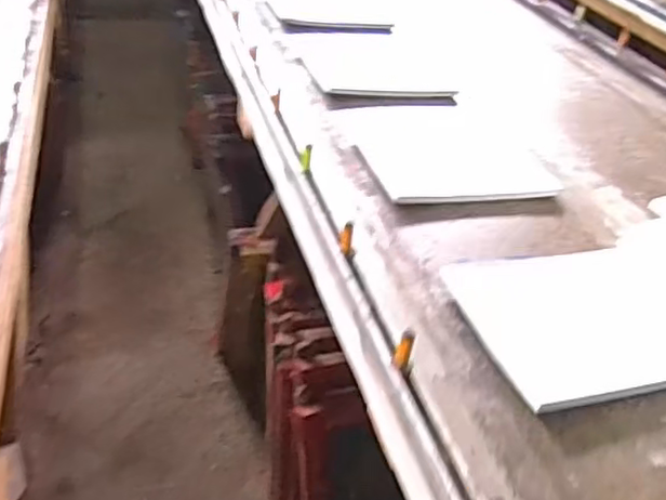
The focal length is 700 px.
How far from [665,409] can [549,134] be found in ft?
2.082

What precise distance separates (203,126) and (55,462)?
1091 mm

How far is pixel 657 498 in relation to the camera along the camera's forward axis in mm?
631

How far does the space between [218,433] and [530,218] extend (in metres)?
0.999

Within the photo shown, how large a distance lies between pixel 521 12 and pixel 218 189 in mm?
1011

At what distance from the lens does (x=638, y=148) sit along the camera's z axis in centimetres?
120.3

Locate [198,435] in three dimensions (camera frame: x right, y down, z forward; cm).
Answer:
(-31.9, 44.1, 167.1)

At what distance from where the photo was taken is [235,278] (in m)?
1.599

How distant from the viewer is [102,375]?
5.921 ft

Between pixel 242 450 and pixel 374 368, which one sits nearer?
pixel 374 368

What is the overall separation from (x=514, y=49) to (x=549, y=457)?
1.204 metres

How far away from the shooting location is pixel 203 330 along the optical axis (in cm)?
196.2

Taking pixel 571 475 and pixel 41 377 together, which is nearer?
pixel 571 475

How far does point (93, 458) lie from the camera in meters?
1.592

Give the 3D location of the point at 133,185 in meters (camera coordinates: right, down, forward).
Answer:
(-0.746, -0.241, 2.638)

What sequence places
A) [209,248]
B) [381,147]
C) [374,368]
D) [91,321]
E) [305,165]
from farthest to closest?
[209,248] → [91,321] → [381,147] → [305,165] → [374,368]

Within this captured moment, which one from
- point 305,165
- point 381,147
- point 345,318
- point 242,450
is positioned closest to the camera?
point 345,318

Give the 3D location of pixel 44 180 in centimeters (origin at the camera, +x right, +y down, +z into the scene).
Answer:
(-103.6, -25.1, 254.5)

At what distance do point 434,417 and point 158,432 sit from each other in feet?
3.899

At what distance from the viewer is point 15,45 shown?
1389mm

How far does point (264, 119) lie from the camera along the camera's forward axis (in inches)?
44.11

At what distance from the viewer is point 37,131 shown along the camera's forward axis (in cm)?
121.8

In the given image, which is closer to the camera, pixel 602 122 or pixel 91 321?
pixel 602 122
